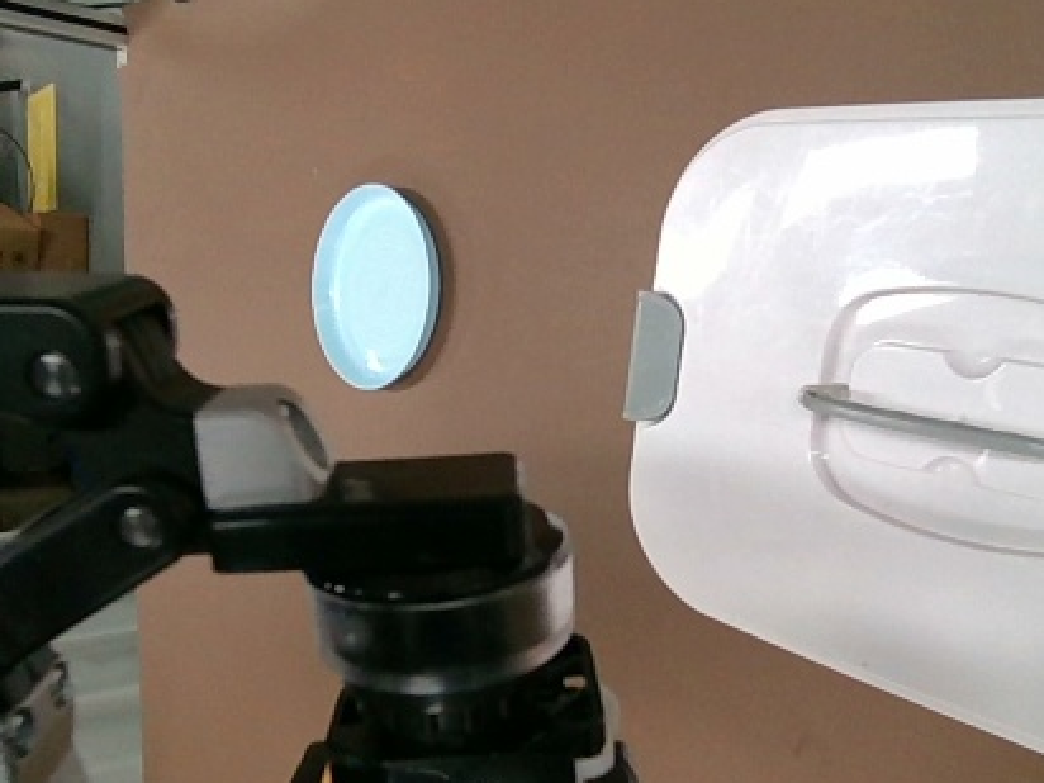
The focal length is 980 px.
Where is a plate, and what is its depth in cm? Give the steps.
Location: (378, 277)
Edges: (376, 186), (376, 388)
Apparent size = 388 - 186 = 202 px
True size ~ 18.1 cm
Depth = focal length * true size / apparent size = 980 * 18.1 / 202 = 87.8 cm
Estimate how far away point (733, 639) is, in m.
0.643
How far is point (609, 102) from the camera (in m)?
0.695
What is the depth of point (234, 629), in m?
1.158
